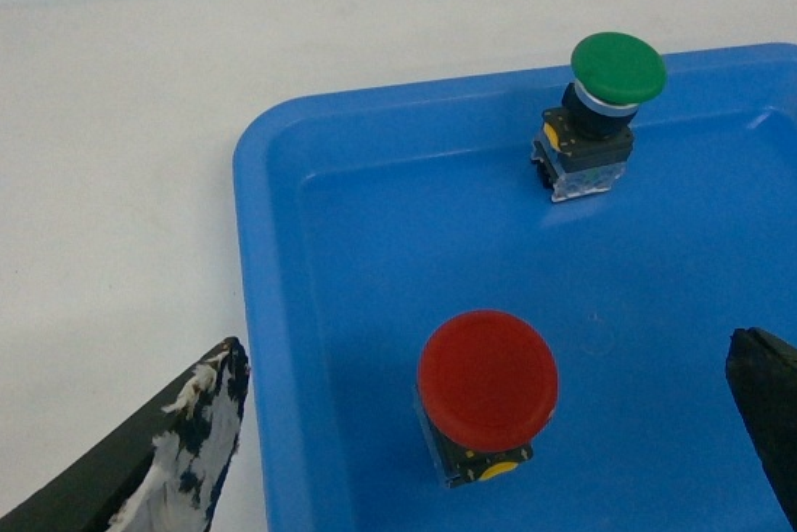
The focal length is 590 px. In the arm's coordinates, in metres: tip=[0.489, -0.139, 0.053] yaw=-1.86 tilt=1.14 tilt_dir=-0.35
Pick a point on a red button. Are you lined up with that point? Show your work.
Red button: at (488, 378)
Going straight down, the gripper lands at: (458, 444)
Gap right in the picture ≈ 0.008 m
Gap up in the picture ≈ 0.017 m
Picture right, in the arm's axes = (cos(yaw), sin(yaw)) = (cos(-1.86), sin(-1.86)) = (-0.285, -0.958)
Picture up, in the arm's axes = (-sin(yaw), cos(yaw)) = (0.958, -0.285)
Move = gap right × picture right + gap up × picture up = 0.008 × (-0.285, -0.958) + 0.017 × (0.958, -0.285) = (0.014, -0.013) m
New position = tip + move = (0.489, -0.139) + (0.014, -0.013) = (0.503, -0.152) m
Distance to move = √(0.014² + (-0.013)²) = 0.019 m
Lined up (within 0.02 m)? 0.019 < 0.02, so yes
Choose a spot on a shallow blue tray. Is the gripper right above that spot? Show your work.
Shallow blue tray: at (328, 297)
Going straight down, the gripper lands at: (458, 444)
Gap right in the picture ≈ -0.045 m
Gap up in the picture ≈ 0.077 m
Picture right, in the arm's axes = (cos(yaw), sin(yaw)) = (cos(-1.86), sin(-1.86)) = (-0.285, -0.958)
Picture up, in the arm's axes = (-sin(yaw), cos(yaw)) = (0.958, -0.285)
Move = gap right × picture right + gap up × picture up = -0.045 × (-0.285, -0.958) + 0.077 × (0.958, -0.285) = (0.087, 0.021) m
New position = tip + move = (0.489, -0.139) + (0.087, 0.021) = (0.576, -0.118) m
Distance to move = √(0.087² + 0.021²) = 0.089 m
Lined up (within 0.02 m)? 0.089 ≥ 0.02, so no
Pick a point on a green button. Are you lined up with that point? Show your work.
Green button: at (614, 71)
Going straight down, the gripper lands at: (458, 444)
Gap right in the picture ≈ 0.065 m
Gap up in the picture ≈ 0.139 m
Picture right, in the arm's axes = (cos(yaw), sin(yaw)) = (cos(-1.86), sin(-1.86)) = (-0.285, -0.958)
Picture up, in the arm's axes = (-sin(yaw), cos(yaw)) = (0.958, -0.285)
Move = gap right × picture right + gap up × picture up = 0.065 × (-0.285, -0.958) + 0.139 × (0.958, -0.285) = (0.115, -0.102) m
New position = tip + move = (0.489, -0.139) + (0.115, -0.102) = (0.604, -0.241) m
Distance to move = √(0.115² + (-0.102)²) = 0.154 m
Lined up (within 0.02 m)? 0.154 ≥ 0.02, so no
